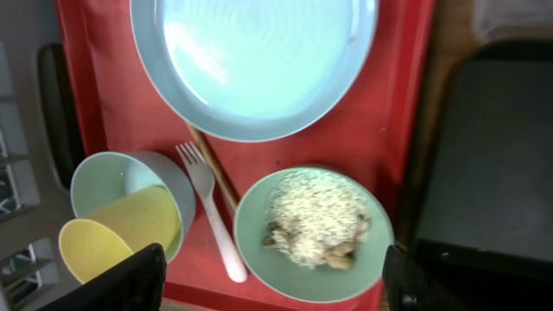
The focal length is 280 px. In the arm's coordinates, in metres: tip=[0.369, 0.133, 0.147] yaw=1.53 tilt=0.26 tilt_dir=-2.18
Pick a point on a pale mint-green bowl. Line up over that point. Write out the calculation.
Pale mint-green bowl: at (321, 285)
Going straight down, the gripper lands at: (314, 146)
Error right in the image ~ 0.014 m
Error up in the image ~ -0.118 m
Image right, in the arm's axes = (cos(yaw), sin(yaw)) = (cos(1.53), sin(1.53)) = (0.041, 0.999)
Image up, in the arm's axes = (-sin(yaw), cos(yaw)) = (-0.999, 0.041)
Move = error right * image right + error up * image up = 0.014 * (0.041, 0.999) + (-0.118) * (-0.999, 0.041) = (0.118, 0.009) m
Goal = tip + move = (0.369, 0.133) + (0.118, 0.009) = (0.487, 0.142) m
Length of the move = sqrt(0.118**2 + 0.009**2) = 0.118 m
Lined up already (within 0.02 m)? 0.118 >= 0.02, so no
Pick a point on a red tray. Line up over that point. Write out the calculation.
Red tray: at (356, 142)
Going straight down, the gripper lands at: (314, 146)
Error right in the image ~ 0.034 m
Error up in the image ~ 0.005 m
Image right, in the arm's axes = (cos(yaw), sin(yaw)) = (cos(1.53), sin(1.53)) = (0.041, 0.999)
Image up, in the arm's axes = (-sin(yaw), cos(yaw)) = (-0.999, 0.041)
Move = error right * image right + error up * image up = 0.034 * (0.041, 0.999) + 0.005 * (-0.999, 0.041) = (-0.004, 0.034) m
Goal = tip + move = (0.369, 0.133) + (-0.004, 0.034) = (0.365, 0.167) m
Length of the move = sqrt((-0.004)**2 + 0.034**2) = 0.034 m
Lined up already (within 0.02 m)? 0.034 >= 0.02, so no
